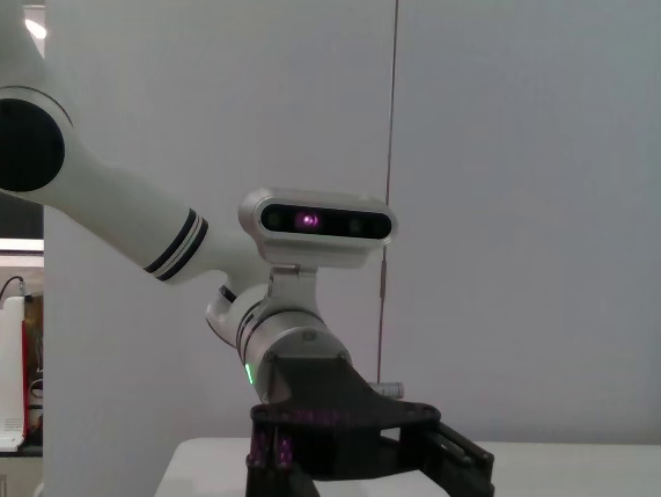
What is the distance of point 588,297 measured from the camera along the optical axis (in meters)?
0.756

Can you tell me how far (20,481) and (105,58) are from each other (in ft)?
5.155

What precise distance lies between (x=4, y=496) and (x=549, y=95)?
1.808m

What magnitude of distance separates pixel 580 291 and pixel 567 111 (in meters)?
0.192

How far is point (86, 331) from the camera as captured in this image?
0.733m

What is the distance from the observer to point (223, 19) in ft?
2.302

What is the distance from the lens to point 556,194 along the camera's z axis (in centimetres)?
74.0

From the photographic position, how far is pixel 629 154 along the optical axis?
739mm

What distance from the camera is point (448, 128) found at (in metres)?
0.724

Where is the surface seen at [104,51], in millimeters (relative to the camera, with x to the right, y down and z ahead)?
(-222, -194, 701)

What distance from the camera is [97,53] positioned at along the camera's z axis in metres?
0.701

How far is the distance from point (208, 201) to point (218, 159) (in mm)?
44

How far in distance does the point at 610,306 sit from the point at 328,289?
30.8 centimetres

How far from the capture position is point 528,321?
0.755 meters

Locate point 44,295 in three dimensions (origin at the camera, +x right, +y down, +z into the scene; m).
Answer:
(-0.292, 0.048, 0.730)

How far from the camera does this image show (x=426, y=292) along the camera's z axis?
2.439ft

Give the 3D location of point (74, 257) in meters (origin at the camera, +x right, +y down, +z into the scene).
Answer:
(-0.260, 0.009, 0.724)

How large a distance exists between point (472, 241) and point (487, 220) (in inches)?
1.07
